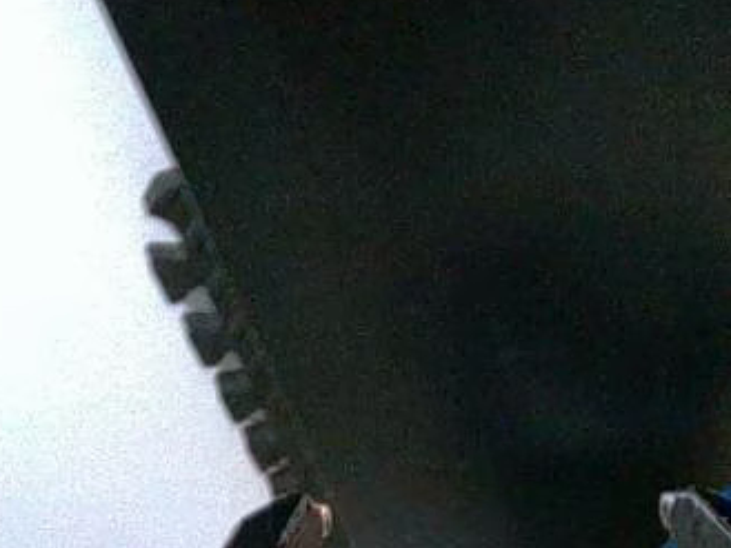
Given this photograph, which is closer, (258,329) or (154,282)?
(258,329)

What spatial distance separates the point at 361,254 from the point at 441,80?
79mm

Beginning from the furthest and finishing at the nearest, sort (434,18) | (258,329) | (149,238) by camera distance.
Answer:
(149,238) → (258,329) → (434,18)

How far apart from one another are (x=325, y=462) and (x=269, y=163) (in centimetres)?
17.8

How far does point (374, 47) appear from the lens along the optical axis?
32.0cm

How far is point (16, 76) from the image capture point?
42.0cm

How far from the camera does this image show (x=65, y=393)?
0.532m

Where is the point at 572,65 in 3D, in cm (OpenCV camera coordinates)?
(8.0, -7.9, 35.1)

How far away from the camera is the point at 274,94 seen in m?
0.320

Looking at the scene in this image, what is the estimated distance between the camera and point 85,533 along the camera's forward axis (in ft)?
1.997

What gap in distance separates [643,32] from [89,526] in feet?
1.531

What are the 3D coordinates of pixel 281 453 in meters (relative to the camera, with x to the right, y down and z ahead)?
(-0.052, 0.113, 0.567)

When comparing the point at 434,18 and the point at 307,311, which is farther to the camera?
the point at 307,311

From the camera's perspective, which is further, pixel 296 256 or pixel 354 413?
pixel 354 413

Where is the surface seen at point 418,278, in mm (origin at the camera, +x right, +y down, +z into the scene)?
(24, 2, 392)

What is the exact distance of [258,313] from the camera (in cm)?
38.2

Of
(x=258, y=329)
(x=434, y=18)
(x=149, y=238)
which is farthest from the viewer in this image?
(x=149, y=238)

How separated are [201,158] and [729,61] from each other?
0.218m

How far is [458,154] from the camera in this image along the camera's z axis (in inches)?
14.14

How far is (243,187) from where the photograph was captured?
0.342 meters

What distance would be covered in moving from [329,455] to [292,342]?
0.083 m

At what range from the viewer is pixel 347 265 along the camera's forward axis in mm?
377

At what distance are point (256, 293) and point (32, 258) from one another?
0.159m
